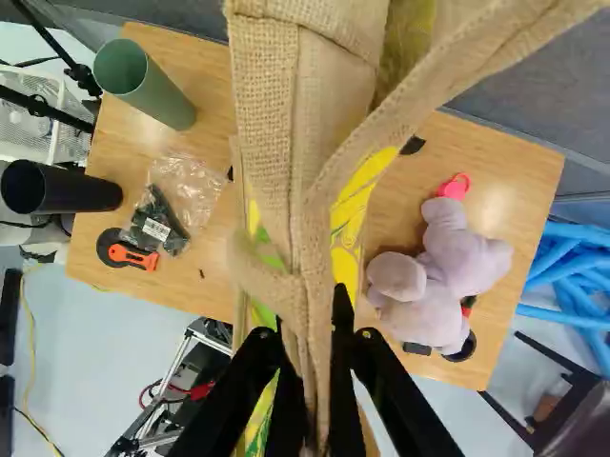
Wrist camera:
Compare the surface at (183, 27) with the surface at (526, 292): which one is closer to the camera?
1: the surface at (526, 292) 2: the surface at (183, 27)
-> 2
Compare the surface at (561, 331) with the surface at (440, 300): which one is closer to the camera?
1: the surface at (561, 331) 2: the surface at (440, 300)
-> 2
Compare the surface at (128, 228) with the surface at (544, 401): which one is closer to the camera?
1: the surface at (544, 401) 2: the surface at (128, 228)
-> 2
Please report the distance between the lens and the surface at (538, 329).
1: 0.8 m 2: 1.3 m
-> 2
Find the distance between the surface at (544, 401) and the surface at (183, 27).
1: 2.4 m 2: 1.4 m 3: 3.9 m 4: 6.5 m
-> 1
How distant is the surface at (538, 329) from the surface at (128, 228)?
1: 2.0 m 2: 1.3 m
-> 1
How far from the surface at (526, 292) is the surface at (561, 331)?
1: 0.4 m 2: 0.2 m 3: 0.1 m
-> 1
